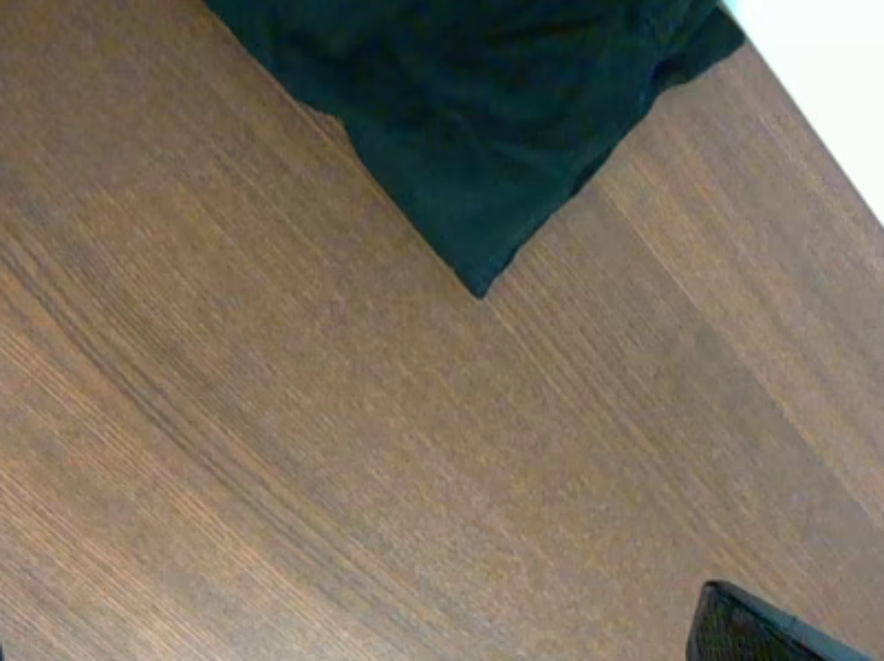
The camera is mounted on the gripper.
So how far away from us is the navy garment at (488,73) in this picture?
It's 34.8 centimetres away.
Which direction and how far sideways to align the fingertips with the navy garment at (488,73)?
6.6 centimetres right, roughly.
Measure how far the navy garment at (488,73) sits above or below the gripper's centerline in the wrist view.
Shift 5.0 centimetres up to line up.
